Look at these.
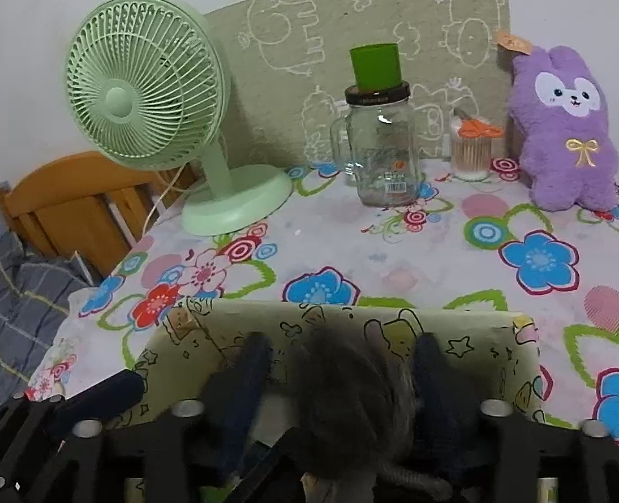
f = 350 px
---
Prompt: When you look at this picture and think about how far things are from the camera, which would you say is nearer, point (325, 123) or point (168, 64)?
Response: point (168, 64)

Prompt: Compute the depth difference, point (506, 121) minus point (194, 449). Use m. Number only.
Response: 0.352

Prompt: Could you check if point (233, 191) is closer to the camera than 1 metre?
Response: yep

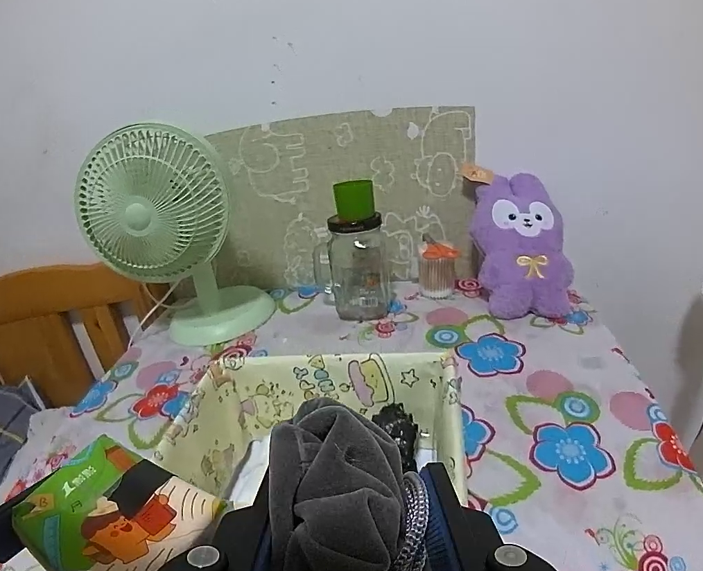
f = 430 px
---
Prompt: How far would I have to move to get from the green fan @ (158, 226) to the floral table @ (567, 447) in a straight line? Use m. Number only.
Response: 0.502

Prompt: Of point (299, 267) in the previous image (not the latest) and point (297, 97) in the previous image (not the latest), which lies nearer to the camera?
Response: point (299, 267) in the previous image (not the latest)

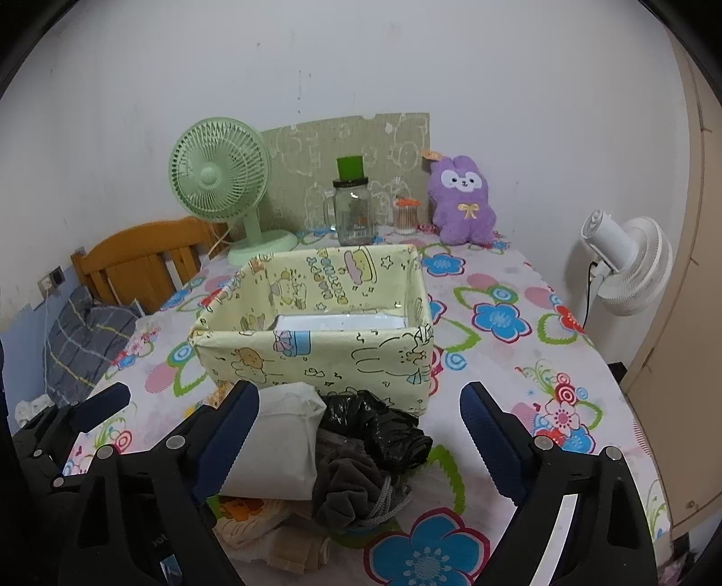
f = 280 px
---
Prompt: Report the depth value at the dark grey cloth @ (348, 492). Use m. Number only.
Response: 0.135

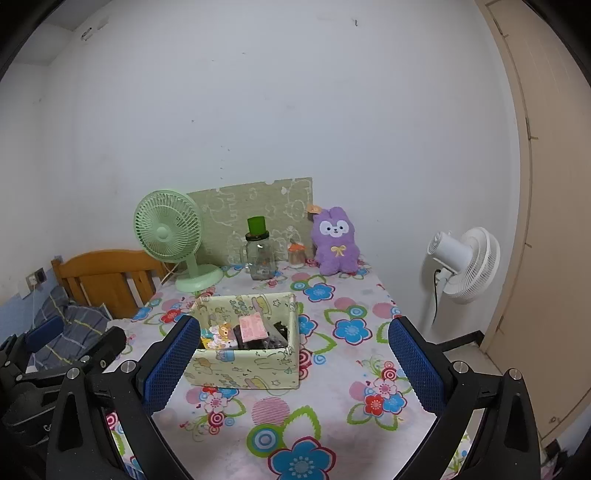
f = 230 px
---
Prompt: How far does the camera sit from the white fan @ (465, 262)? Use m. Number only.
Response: 0.617

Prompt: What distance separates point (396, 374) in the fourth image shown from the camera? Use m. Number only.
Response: 0.318

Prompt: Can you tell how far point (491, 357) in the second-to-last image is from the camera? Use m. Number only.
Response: 0.276

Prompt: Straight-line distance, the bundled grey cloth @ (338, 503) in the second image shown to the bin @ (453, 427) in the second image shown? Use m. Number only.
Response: 0.177

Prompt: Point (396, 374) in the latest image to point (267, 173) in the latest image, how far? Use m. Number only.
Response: 0.669

